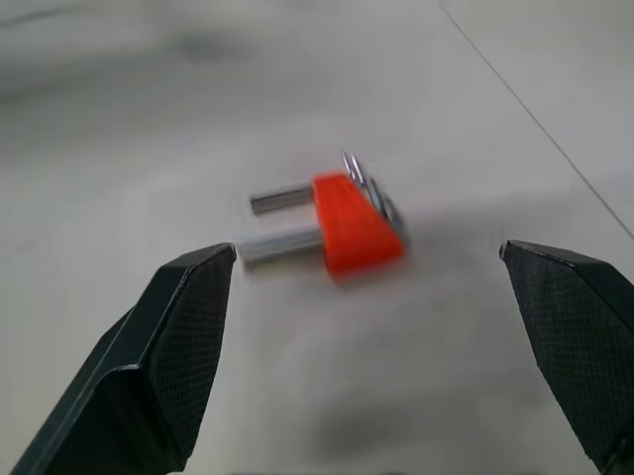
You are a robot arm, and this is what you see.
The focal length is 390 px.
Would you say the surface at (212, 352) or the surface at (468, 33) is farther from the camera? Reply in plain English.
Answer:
As for the surface at (212, 352) and the surface at (468, 33), the farther away is the surface at (468, 33).
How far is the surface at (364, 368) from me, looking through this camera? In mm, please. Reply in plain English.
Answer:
The z-distance from the camera to the surface at (364, 368) is 113 mm.
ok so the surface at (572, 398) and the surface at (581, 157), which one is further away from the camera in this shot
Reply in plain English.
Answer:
Between the surface at (572, 398) and the surface at (581, 157), the object deeper in the scene is the surface at (581, 157).
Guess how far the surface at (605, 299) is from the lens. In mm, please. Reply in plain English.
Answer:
From the look of it, the surface at (605, 299) is 66 mm from the camera.
